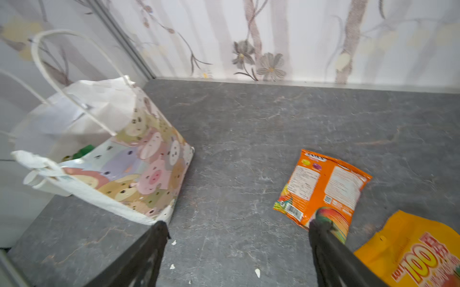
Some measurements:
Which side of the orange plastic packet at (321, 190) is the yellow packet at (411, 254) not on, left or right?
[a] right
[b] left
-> b
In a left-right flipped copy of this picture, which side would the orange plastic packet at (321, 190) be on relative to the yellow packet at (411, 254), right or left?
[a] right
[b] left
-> a
